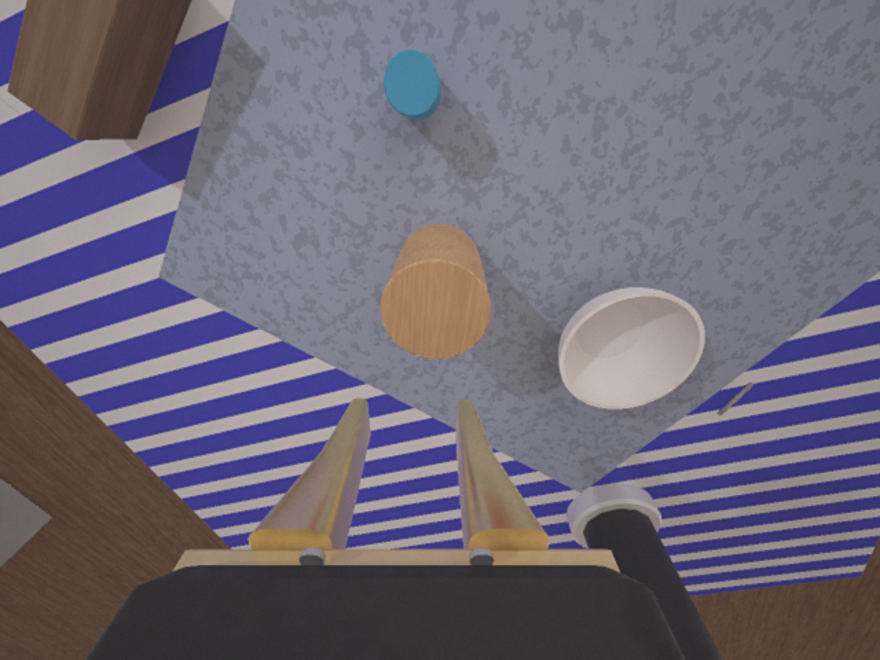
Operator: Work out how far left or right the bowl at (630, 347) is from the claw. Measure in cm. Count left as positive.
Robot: -16.0
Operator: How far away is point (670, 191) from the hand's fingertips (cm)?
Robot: 22.1
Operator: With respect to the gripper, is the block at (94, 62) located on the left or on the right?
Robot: left
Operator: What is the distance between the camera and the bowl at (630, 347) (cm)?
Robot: 27.6
